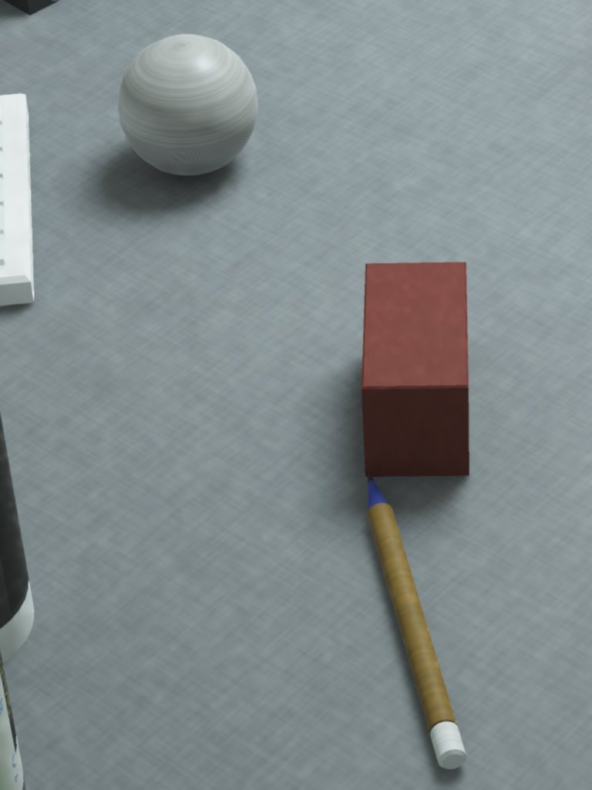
Weighing the ball at pixel x=187, y=105 against the pen at pixel x=415, y=632 for camera distance, the nearer is the pen.
A grasp on the ball at pixel x=187, y=105 requires a jaw opening of about 56 millimeters.
The block at pixel x=415, y=369 has a width of 36 millimeters.
Along the camera's viewing axis, the block at pixel x=415, y=369 is 839 millimeters out.
